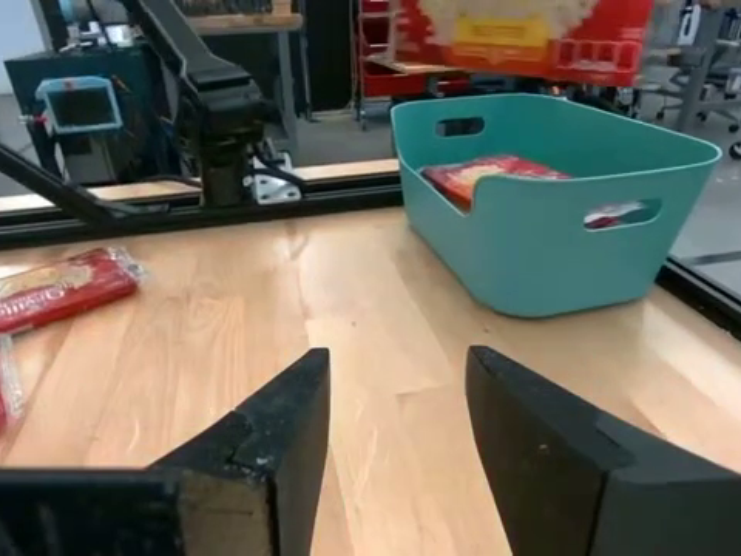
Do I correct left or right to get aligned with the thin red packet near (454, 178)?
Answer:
right
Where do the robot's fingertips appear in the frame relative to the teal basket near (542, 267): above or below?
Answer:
below
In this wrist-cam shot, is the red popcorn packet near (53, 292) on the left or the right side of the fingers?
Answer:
left
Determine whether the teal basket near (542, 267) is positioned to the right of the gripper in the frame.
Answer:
yes
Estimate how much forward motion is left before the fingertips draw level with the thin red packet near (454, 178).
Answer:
37.1 centimeters
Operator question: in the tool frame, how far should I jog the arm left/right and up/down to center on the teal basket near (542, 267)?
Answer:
right: 12.7 centimeters, down: 6.0 centimeters
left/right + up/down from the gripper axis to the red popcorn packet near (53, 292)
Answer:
left: 26.5 centimeters, down: 10.3 centimeters
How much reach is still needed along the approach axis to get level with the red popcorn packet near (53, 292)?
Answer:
29.7 centimeters
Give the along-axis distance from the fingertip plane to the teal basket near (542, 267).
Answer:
24.0 centimeters
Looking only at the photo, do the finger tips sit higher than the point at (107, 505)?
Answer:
yes
